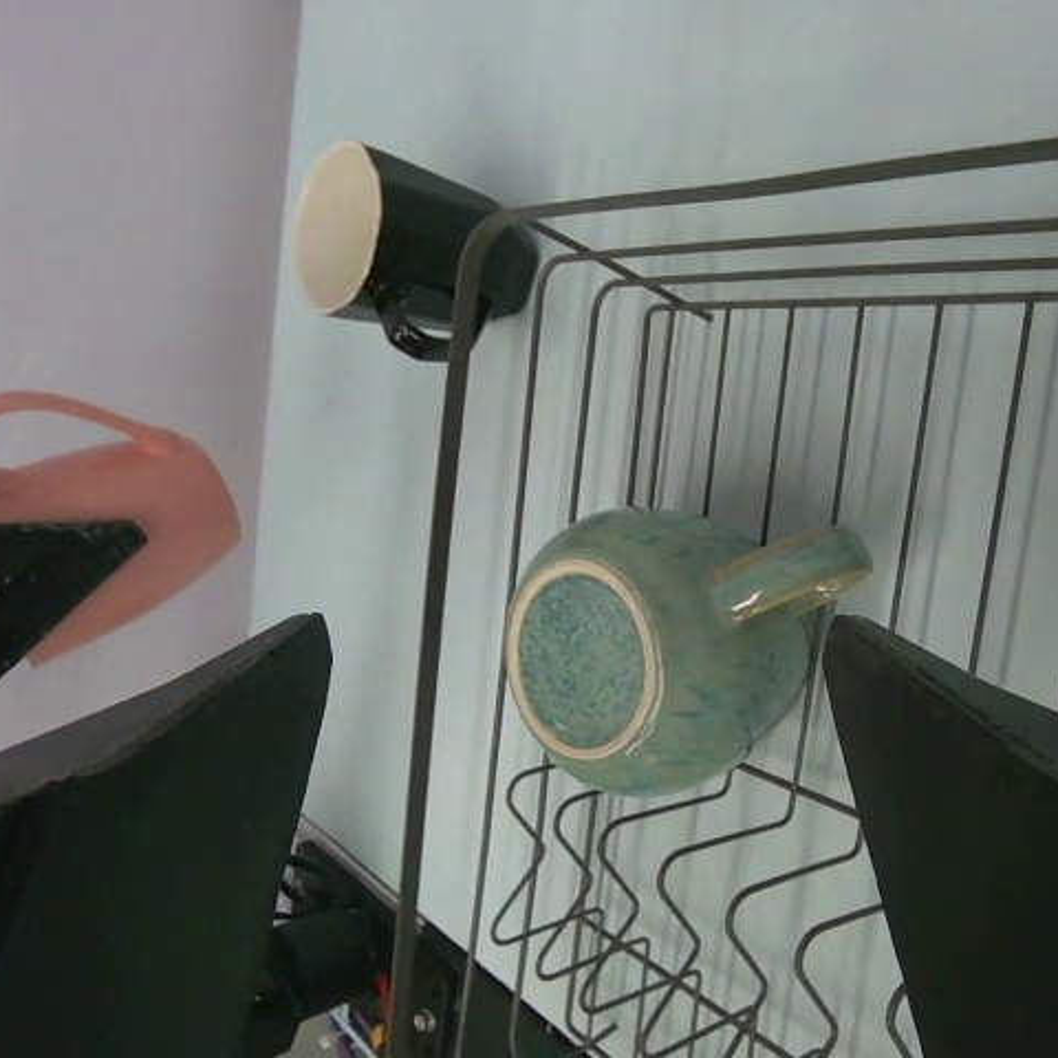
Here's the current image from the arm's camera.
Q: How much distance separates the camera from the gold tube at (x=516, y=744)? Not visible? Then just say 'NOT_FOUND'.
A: NOT_FOUND
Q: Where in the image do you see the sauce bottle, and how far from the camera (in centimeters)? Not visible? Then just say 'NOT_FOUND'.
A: NOT_FOUND
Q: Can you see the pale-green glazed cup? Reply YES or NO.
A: YES
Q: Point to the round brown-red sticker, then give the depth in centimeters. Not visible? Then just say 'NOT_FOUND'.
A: NOT_FOUND
